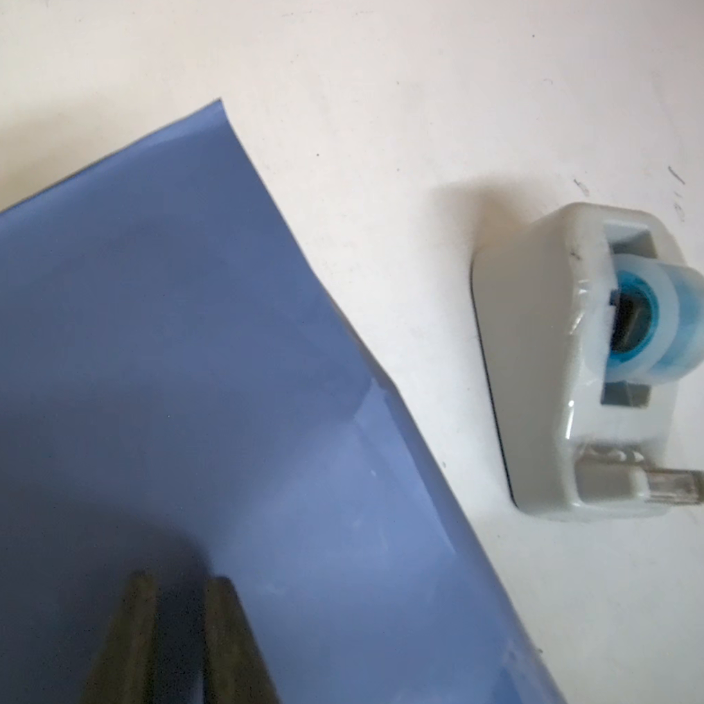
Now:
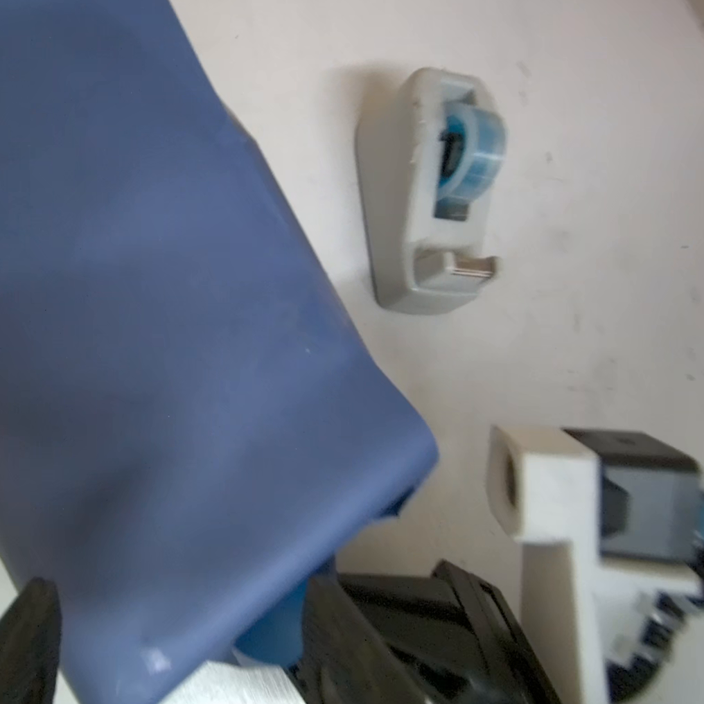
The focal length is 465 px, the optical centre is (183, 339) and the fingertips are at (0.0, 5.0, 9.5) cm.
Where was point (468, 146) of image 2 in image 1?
[660, 319]
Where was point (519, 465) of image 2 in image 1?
out of view
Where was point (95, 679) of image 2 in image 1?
out of view
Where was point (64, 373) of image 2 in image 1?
out of view
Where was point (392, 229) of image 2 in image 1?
[540, 418]
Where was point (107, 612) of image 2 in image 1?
out of view
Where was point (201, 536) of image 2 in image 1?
out of view
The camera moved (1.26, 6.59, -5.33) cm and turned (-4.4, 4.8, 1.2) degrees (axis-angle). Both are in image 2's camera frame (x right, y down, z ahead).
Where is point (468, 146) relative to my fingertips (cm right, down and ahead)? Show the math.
Same point in image 1: (660, 319)
Lens distortion: small, but non-square pixels can throw off triangulation
Estimated depth ~ 22.6 cm
Right of the camera ~ 13.9 cm
Down from the camera ~ -8.8 cm
From the fingertips = (right, down, depth) - fingertips = (13.9, -8.8, 22.6) - (0.0, 5.0, 9.5) = (13.9, -13.8, 13.1) cm
Is that point where the fingertips would close? no
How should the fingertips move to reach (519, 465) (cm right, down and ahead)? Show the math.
Same point in image 1: out of view, so can't triangulate
Estimated depth ~ 14.3 cm
Right of the camera ~ 10.4 cm
Down from the camera ~ 3.6 cm
From the fingertips = (right, down, depth) - fingertips = (10.4, 3.6, 14.3) - (0.0, 5.0, 9.5) = (10.4, -1.4, 4.8) cm
Is that point where the fingertips would close? no
